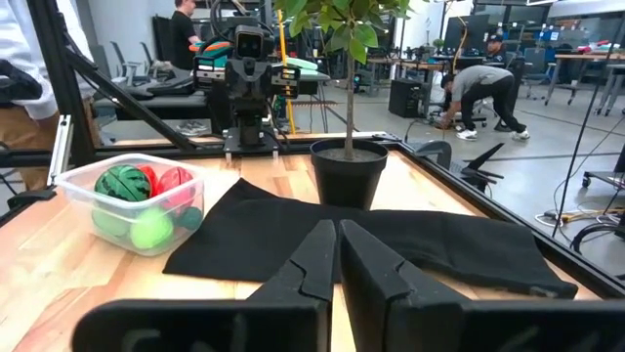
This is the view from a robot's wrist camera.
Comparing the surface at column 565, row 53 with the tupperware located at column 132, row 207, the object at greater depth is the surface at column 565, row 53.
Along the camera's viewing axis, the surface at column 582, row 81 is 14.8 feet out.
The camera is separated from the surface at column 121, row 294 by 1.1 feet.
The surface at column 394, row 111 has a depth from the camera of 15.0 feet.
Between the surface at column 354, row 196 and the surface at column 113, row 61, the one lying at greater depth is the surface at column 113, row 61.
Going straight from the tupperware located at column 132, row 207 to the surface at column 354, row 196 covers 0.9 feet.
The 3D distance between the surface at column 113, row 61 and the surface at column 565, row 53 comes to 20.6 feet.
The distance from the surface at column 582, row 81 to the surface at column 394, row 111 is 9.0 feet.
